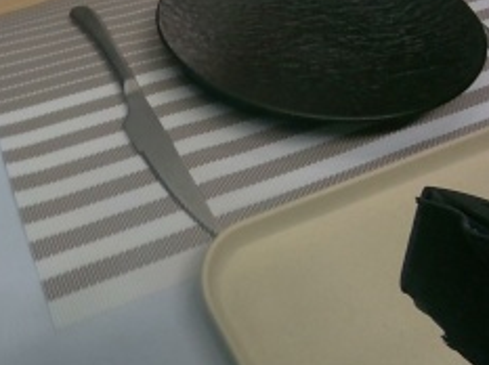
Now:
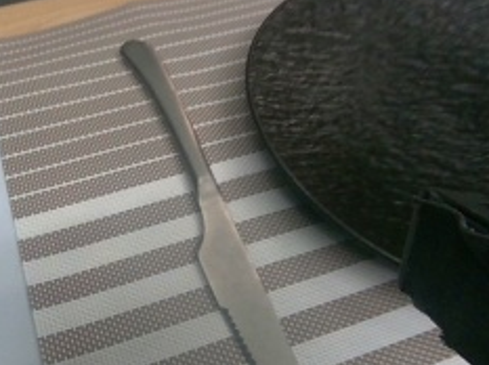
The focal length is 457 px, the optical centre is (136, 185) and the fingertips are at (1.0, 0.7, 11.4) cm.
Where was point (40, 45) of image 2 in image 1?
[11, 19]
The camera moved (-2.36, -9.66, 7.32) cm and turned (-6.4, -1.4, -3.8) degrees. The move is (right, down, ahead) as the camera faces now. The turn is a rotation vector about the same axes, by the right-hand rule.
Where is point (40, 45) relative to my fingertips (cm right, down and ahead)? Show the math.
Match in image 1: (11, 19)
Lens distortion: small
With the camera's turn undone = (11, 19) rotated by (6.4, 1.4, 3.8) degrees = (30, -48)
Shift in y = -48 - 45 = -93 px
Pixels from centre = -48 - 185 = -233 px
Depth = (focal length × move down - pixels from centre × move ahead) / shift = (457 × (-9.66) - (-233) × 7.32) / (-93) = (-4414.62 - (-1705.56)) / (-93) = -2709.06 / (-93) = 29.1 cm
Right of the camera = (x - centre x) × depth / focal length = (40 - 136) × 29.1 / 457 = -6.1 cm
Down from the camera = (y - centre y) × depth / focal length = (45 - 185) × 29.1 / 457 = -8.9 cm
Offset = (right, down, depth) - fingertips = (-6.1, -8.9, 29.1) - (1.0, 0.7, 11.4) = (-7.1, -9.6, 17.7) cm
Is that point where the fingertips would close? no
